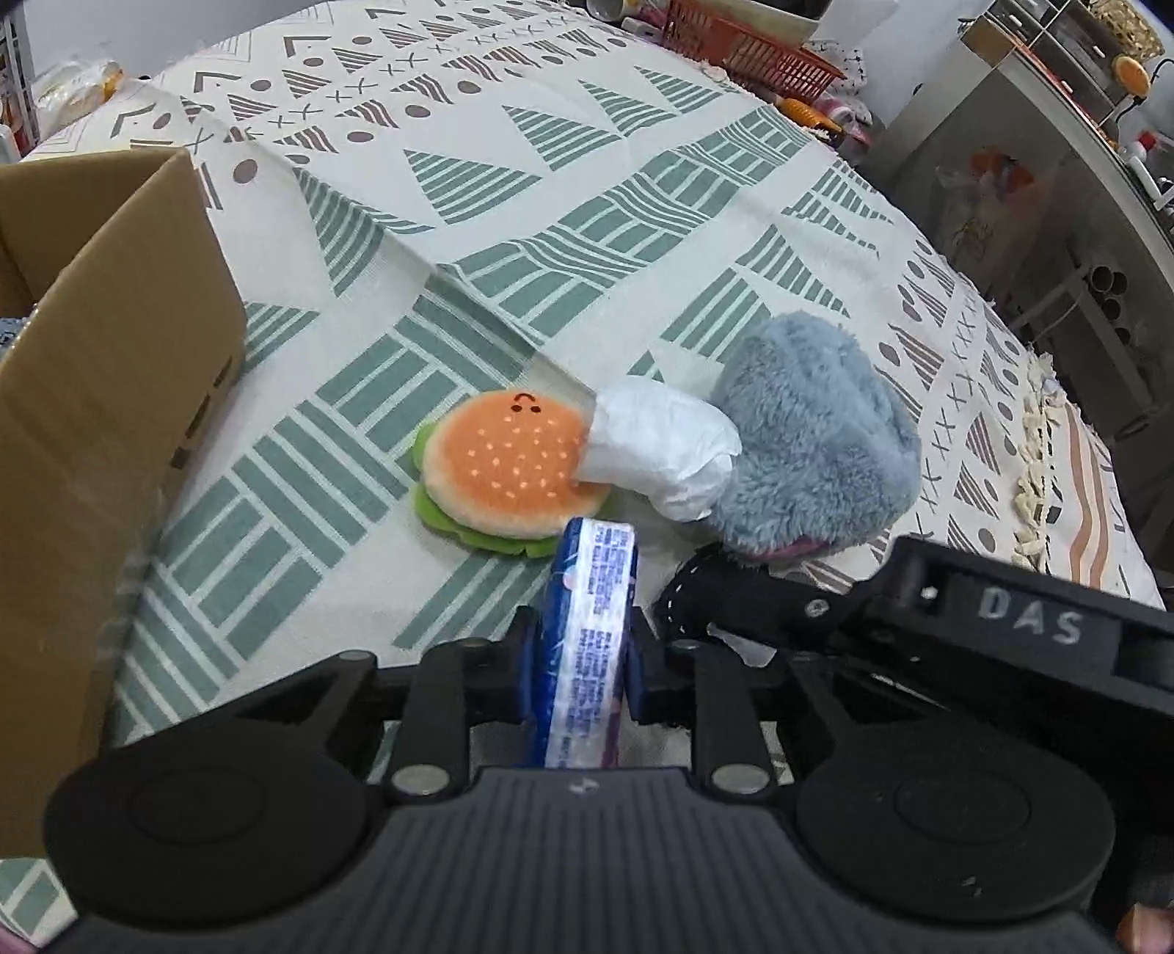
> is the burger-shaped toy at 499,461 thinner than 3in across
Yes
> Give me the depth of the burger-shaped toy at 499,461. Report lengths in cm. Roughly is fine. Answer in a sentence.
The burger-shaped toy at 499,461 has a depth from the camera of 16cm.
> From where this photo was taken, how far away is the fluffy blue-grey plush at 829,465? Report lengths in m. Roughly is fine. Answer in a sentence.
The fluffy blue-grey plush at 829,465 has a depth from the camera of 0.14m.
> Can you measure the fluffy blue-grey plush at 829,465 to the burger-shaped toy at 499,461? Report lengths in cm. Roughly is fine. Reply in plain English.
Straight-line distance, the fluffy blue-grey plush at 829,465 to the burger-shaped toy at 499,461: 9cm.
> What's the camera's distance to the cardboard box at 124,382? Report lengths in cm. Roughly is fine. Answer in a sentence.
The z-distance from the camera to the cardboard box at 124,382 is 10cm.
